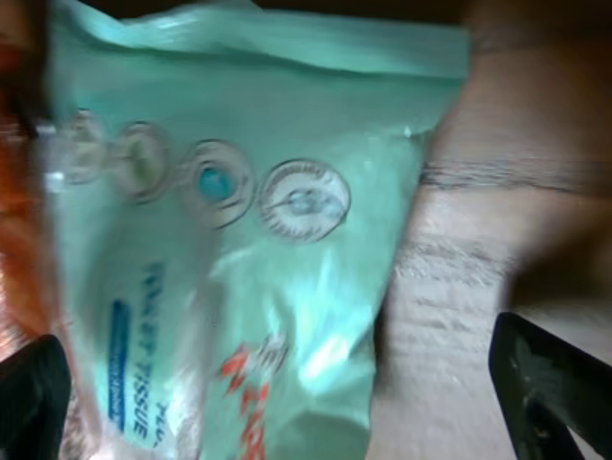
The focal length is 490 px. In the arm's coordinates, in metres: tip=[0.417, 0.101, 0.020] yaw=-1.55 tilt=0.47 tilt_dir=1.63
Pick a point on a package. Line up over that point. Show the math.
Package: at (247, 115)
Where the gripper would land: (268, 360)
Offset right in the picture ≈ -0.007 m
Offset up in the picture ≈ 0.047 m
Picture right, in the arm's axes = (cos(yaw), sin(yaw)) = (cos(-1.55), sin(-1.55)) = (0.021, -1.000)
Picture up, in the arm's axes = (-sin(yaw), cos(yaw)) = (1.000, 0.021)
Move = offset right · picture right + offset up · picture up = -0.007 · (0.021, -1.000) + 0.047 · (1.000, 0.021) = (0.047, 0.008) m
Target = tip + move = (0.417, 0.101) + (0.047, 0.008) = (0.464, 0.109) m
Distance to move = √(0.047² + 0.008²) = 0.048 m
Already lined up (within 0.02 m)? 0.048 ≥ 0.02, so no
